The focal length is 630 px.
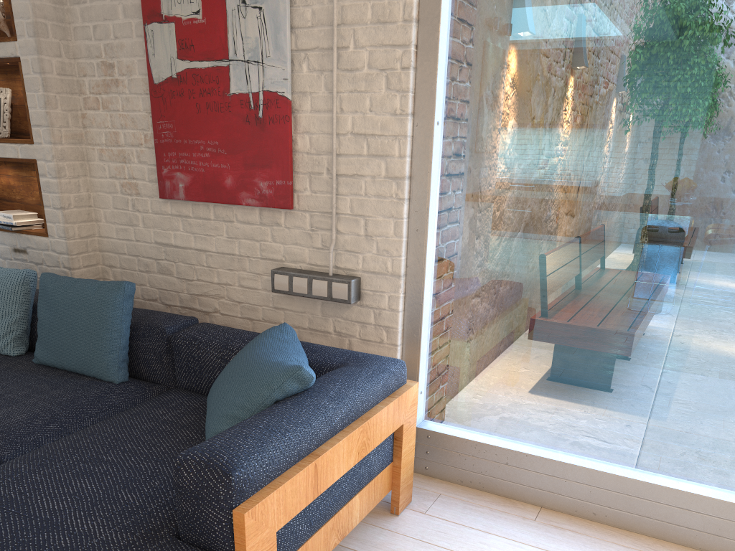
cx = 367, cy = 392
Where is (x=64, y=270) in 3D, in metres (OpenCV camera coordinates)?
(-1.55, -0.62, 3.20)

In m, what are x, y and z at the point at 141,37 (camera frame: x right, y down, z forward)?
(-0.99, -1.55, 2.74)

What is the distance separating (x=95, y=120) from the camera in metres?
3.01

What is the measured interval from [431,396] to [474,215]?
79 centimetres

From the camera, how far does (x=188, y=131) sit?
2.74 metres

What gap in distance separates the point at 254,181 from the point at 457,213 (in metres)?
0.89

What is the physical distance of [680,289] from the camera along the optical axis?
215 centimetres

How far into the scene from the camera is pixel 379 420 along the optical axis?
2138 millimetres

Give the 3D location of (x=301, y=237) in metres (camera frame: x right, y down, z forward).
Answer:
(-0.28, -0.66, 2.67)

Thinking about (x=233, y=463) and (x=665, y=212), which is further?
(x=665, y=212)

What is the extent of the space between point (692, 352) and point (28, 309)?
282cm

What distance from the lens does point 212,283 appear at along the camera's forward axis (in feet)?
9.82

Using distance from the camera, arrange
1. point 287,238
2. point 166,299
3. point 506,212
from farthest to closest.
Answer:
point 166,299 > point 287,238 > point 506,212

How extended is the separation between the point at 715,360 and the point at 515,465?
32.9 inches

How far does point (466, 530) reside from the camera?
242 cm

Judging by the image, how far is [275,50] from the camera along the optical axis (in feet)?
7.95

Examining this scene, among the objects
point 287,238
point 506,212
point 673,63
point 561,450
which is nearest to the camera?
point 673,63

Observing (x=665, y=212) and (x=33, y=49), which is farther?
(x=33, y=49)

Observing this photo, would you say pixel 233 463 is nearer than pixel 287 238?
Yes

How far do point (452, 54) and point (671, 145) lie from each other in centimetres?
83

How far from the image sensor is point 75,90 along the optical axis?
300 centimetres

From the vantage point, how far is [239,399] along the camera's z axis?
199 cm

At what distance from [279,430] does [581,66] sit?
1.56 m
